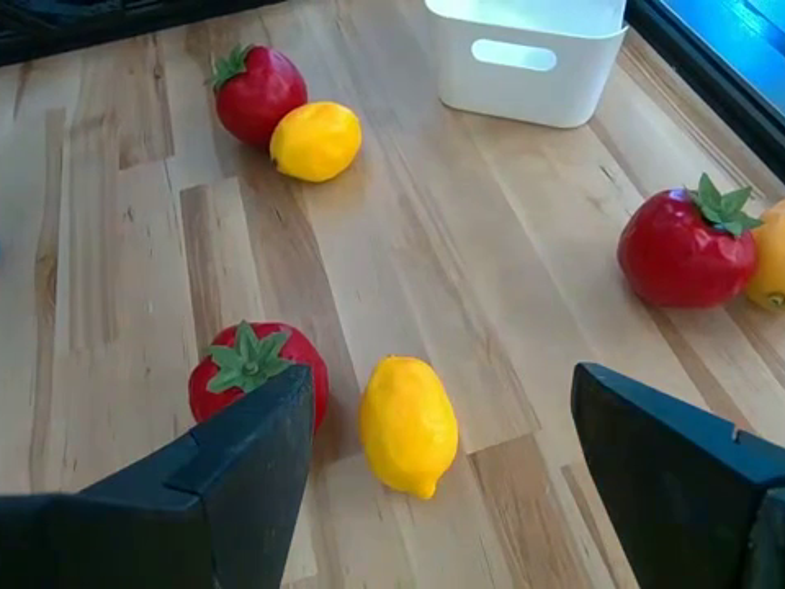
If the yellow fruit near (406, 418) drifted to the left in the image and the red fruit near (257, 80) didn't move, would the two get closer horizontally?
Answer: Yes.
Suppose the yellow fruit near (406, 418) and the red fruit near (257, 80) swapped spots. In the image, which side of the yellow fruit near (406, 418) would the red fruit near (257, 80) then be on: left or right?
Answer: Right.
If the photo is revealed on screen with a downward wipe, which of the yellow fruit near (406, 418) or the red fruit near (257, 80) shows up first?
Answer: The red fruit.
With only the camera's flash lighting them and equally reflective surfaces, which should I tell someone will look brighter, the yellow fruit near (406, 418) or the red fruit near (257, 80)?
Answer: The yellow fruit.
